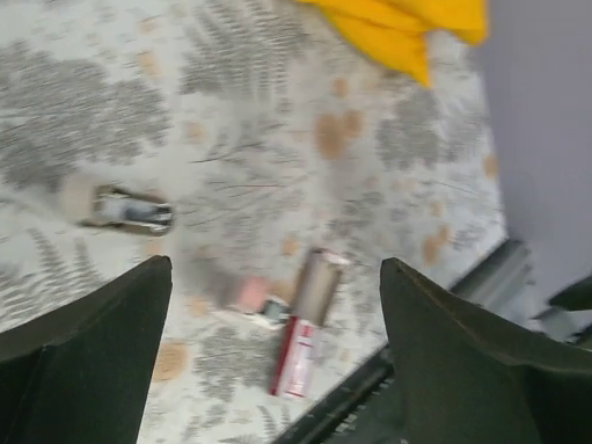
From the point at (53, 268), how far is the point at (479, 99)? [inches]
24.6 in.
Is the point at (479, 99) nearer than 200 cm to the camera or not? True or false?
True.
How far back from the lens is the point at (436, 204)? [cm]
58.6 cm.
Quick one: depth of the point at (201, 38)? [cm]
34.2 cm.
